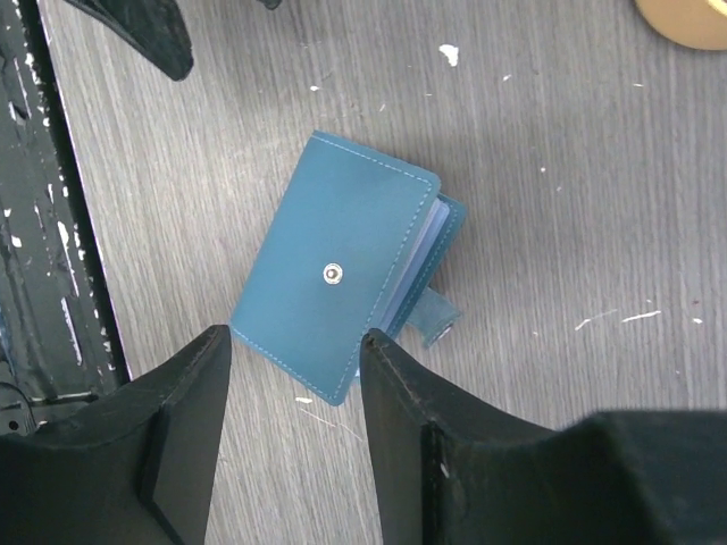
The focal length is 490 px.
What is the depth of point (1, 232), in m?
0.27
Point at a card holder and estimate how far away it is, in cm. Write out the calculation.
Pixel: (333, 260)
Edge pixels: (285, 370), (396, 159)
Size in the image = sqrt((396 - 285)**2 + (370 - 159)**2) = 238 px
Physical size ~ 9.9 cm
Depth = focal length * physical size / size in the image = 490 * 9.9 / 238 = 20.4 cm
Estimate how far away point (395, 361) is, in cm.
11.1
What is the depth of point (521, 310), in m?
0.24
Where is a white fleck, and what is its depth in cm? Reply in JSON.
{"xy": [446, 48], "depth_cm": 22.0}
